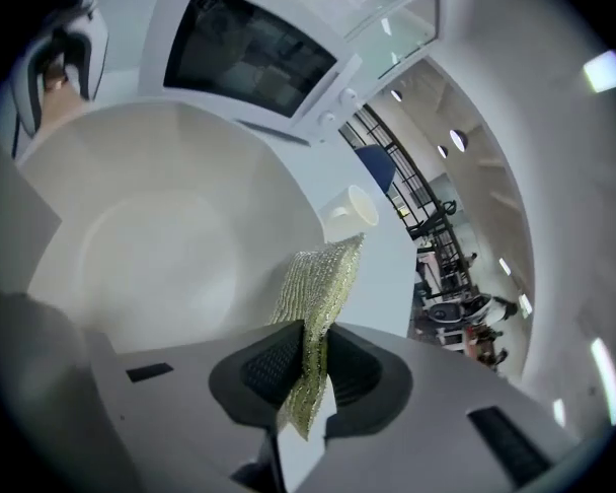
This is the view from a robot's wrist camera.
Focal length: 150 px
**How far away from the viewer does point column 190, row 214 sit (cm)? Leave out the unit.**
15.8

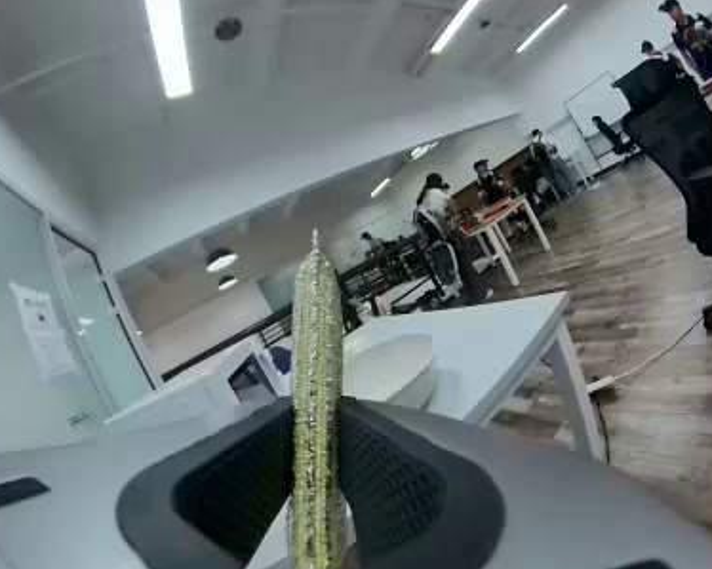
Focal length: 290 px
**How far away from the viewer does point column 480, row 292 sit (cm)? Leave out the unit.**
298.3

